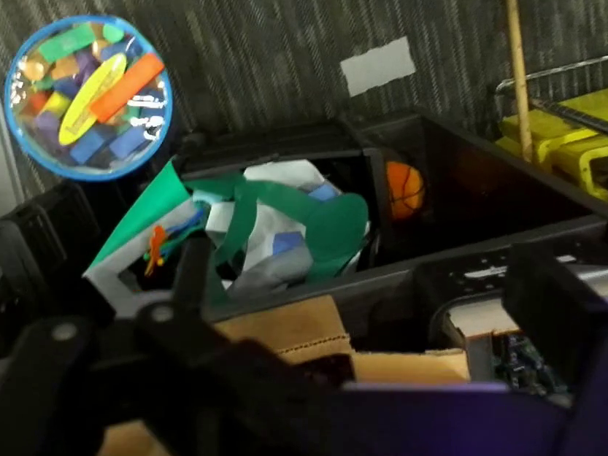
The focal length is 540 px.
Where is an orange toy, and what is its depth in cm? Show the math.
Pixel: (405, 181)
Endpoints: (402, 163), (409, 216)
Apparent span = √((409 − 402)² + (216 − 163)²) = 53 px
Actual span ≈ 12.3 cm
Depth = focal length × actual span ÷ apparent span = 540 × 12.3 ÷ 53 = 125.3 cm
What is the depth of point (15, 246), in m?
0.91
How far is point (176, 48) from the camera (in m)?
1.35
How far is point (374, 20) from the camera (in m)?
1.37
